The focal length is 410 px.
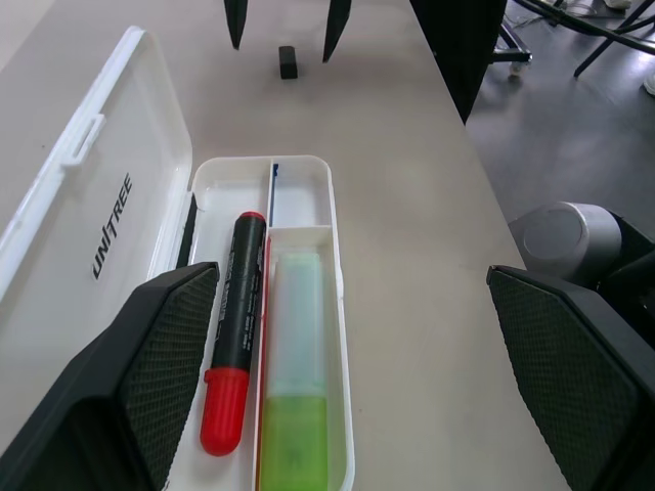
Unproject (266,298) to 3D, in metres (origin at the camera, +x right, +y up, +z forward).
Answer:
(-0.030, -0.025, 0.202)

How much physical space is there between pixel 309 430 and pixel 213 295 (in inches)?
3.41

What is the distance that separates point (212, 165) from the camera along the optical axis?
25.2 centimetres

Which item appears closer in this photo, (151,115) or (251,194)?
(151,115)

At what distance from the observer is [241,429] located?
0.546ft

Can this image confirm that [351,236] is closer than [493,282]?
No

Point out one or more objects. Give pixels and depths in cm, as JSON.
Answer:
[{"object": "green-capped marker", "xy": [296, 404], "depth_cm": 16.6}, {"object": "red marker", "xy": [232, 337], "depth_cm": 18.0}]

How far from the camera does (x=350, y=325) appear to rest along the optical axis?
203mm

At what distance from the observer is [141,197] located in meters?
0.18

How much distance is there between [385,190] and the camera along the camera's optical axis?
261mm

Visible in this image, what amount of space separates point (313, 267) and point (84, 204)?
112mm

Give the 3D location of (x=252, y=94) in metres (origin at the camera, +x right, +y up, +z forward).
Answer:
(-0.060, 0.126, 0.327)

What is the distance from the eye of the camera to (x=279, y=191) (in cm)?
25.6

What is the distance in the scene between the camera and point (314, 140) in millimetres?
292

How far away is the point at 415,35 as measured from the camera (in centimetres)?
38.8

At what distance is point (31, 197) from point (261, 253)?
0.378ft

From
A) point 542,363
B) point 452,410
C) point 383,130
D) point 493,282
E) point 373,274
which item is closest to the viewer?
point 542,363

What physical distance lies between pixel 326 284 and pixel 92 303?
110 mm
